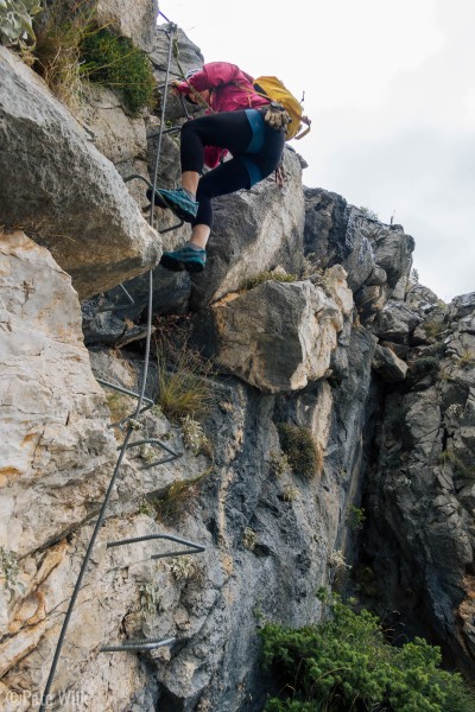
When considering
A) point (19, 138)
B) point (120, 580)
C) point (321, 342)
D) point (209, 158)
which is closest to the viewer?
point (19, 138)

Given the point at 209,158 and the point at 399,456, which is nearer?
the point at 209,158

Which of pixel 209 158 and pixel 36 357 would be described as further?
pixel 209 158

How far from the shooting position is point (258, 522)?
7086 millimetres

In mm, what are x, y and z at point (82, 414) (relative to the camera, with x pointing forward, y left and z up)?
(3531, 982, -372)

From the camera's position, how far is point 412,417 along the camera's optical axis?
46.2 ft

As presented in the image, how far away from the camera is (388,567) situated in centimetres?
1293

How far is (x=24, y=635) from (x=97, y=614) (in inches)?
32.3

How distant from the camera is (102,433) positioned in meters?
3.61

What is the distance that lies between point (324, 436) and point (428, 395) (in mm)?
5464

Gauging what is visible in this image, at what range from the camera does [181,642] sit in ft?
16.3

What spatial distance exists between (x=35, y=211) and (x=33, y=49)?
1.26 m

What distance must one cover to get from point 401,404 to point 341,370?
5339 mm

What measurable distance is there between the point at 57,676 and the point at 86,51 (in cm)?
495

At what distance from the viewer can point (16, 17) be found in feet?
10.9

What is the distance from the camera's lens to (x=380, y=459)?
14.2 meters

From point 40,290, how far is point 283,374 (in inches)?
167

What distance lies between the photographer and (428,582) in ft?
38.8

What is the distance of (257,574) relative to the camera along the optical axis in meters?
6.48

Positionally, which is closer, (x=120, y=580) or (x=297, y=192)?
(x=120, y=580)

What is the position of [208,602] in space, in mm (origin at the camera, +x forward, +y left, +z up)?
(5312, 277, -2348)

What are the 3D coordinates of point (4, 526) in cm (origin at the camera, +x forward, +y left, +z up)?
(301, 126, -92)

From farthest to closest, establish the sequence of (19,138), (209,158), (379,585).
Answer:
(379,585), (209,158), (19,138)
